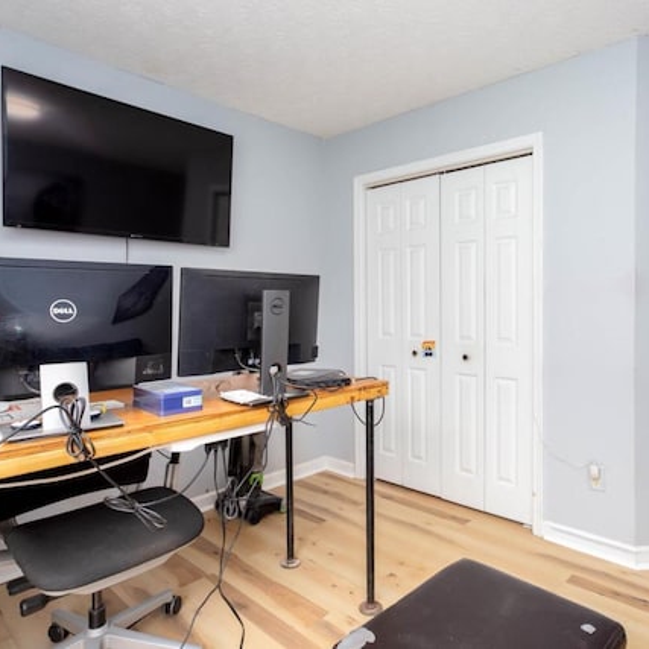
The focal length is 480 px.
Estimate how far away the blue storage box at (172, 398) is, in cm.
150.3
